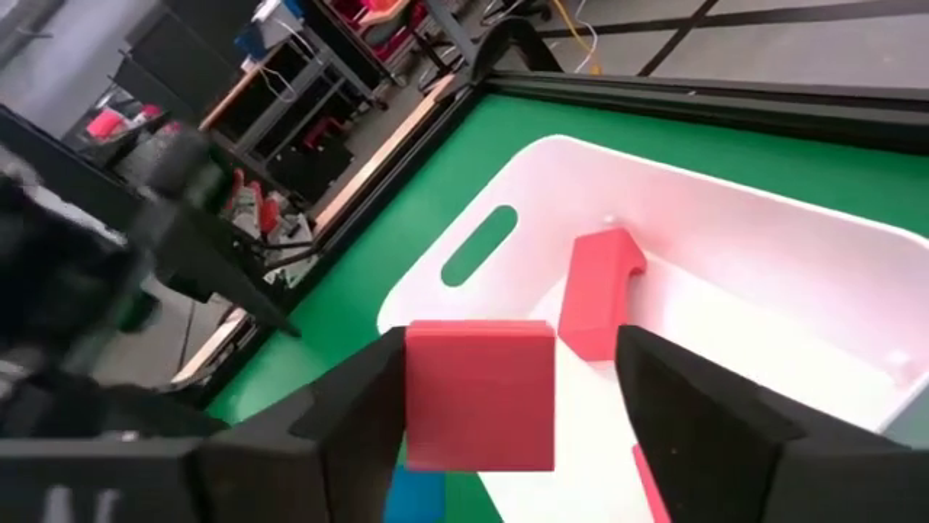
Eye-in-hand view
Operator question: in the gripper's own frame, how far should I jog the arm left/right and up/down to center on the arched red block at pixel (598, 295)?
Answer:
right by 50 mm and down by 34 mm
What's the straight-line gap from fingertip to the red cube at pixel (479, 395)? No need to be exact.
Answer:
about 19 mm
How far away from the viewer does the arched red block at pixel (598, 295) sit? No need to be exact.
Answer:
about 219 mm
